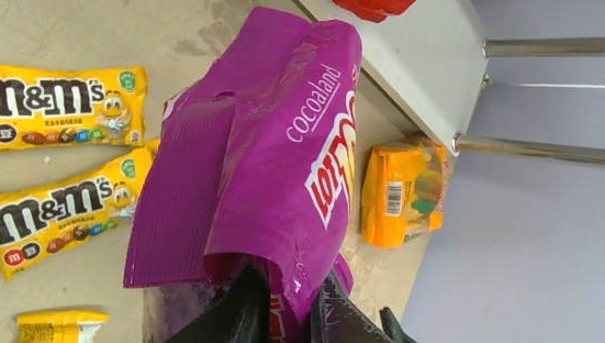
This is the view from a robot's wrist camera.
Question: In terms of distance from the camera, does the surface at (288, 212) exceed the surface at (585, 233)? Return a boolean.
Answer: false

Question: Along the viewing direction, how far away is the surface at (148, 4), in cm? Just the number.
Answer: 39.2

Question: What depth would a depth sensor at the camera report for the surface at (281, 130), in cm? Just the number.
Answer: 12.4

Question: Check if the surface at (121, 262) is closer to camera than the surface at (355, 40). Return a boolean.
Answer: false

